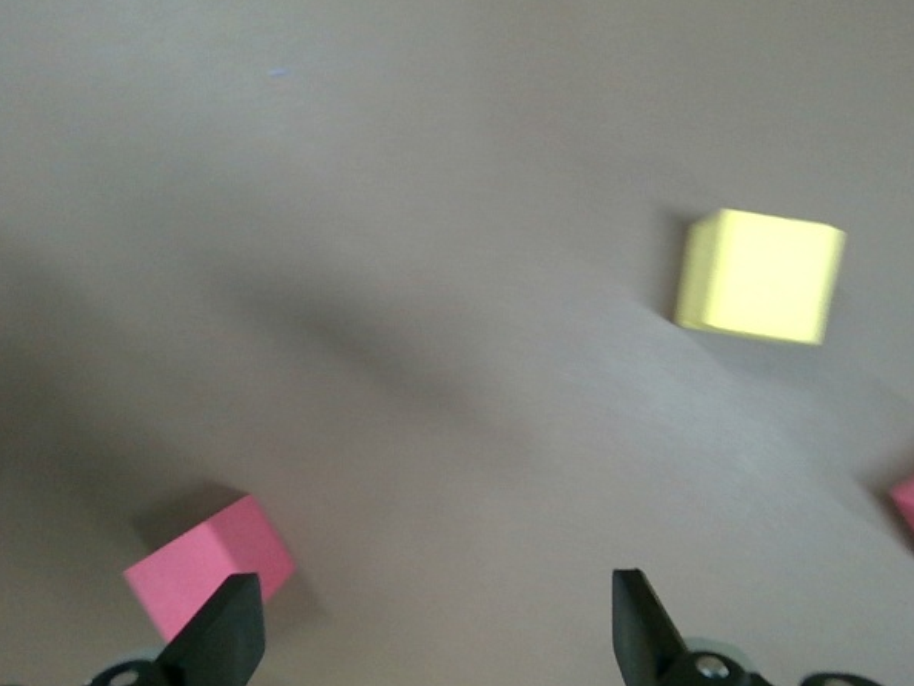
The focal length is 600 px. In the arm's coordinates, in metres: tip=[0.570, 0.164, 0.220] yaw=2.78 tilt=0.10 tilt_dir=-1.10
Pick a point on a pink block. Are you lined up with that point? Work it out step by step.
Pink block: at (236, 542)
Spot straight below the gripper: (483, 435)
Error right in the picture ≈ -0.146 m
Error up in the picture ≈ -0.056 m
Picture right, in the arm's axes = (cos(yaw), sin(yaw)) = (cos(2.78), sin(2.78)) = (-0.935, 0.354)
Picture up, in the arm's axes = (-sin(yaw), cos(yaw)) = (-0.354, -0.935)
Move = error right * picture right + error up * picture up = -0.146 * (-0.935, 0.354) + (-0.056) * (-0.354, -0.935) = (0.156, 0.001) m
Goal = tip + move = (0.570, 0.164) + (0.156, 0.001) = (0.726, 0.165) m
Distance to move = sqrt(0.156^2 + 0.001^2) = 0.156 m
Lined up (within 0.02 m)? 0.156 >= 0.02, so no
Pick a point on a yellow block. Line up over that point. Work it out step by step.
Yellow block: at (759, 273)
Spot straight below the gripper: (483, 435)
Error right in the picture ≈ 0.151 m
Error up in the picture ≈ 0.098 m
Picture right, in the arm's axes = (cos(yaw), sin(yaw)) = (cos(2.78), sin(2.78)) = (-0.935, 0.354)
Picture up, in the arm's axes = (-sin(yaw), cos(yaw)) = (-0.354, -0.935)
Move = error right * picture right + error up * picture up = 0.151 * (-0.935, 0.354) + 0.098 * (-0.354, -0.935) = (-0.176, -0.038) m
Goal = tip + move = (0.570, 0.164) + (-0.176, -0.038) = (0.394, 0.126) m
Distance to move = sqrt((-0.176)^2 + (-0.038)^2) = 0.180 m
Already lined up (within 0.02 m)? 0.180 >= 0.02, so no
